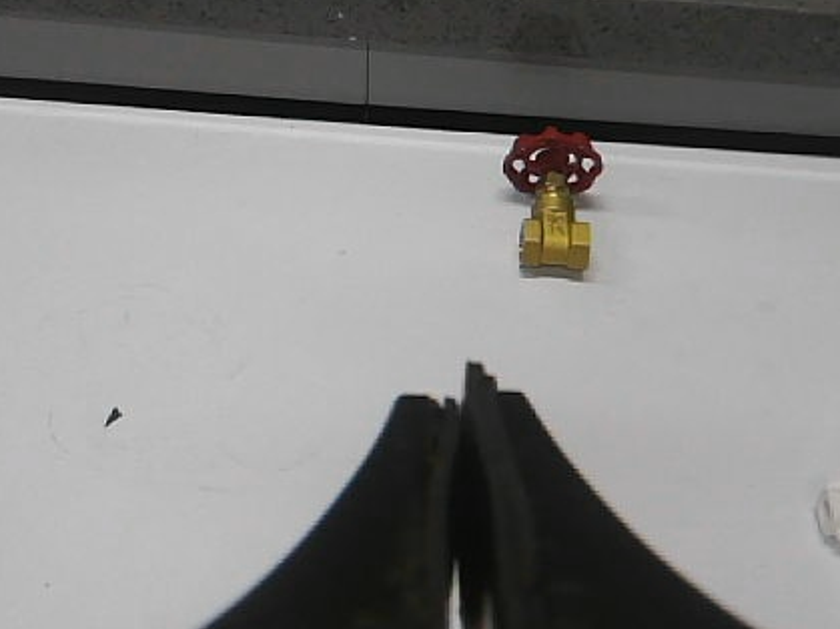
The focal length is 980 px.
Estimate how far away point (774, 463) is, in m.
0.412
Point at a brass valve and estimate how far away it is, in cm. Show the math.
Location: (556, 165)
Endpoints: (547, 266), (554, 128)
Span in the image = √((554 - 547)² + (266 - 128)²) = 138 px
True span ≈ 7.4 cm
Distance from the camera = focal length × true span / span in the image = 980 × 7.4 / 138 = 52.6 cm
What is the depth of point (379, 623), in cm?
7.1
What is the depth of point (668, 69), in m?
0.554
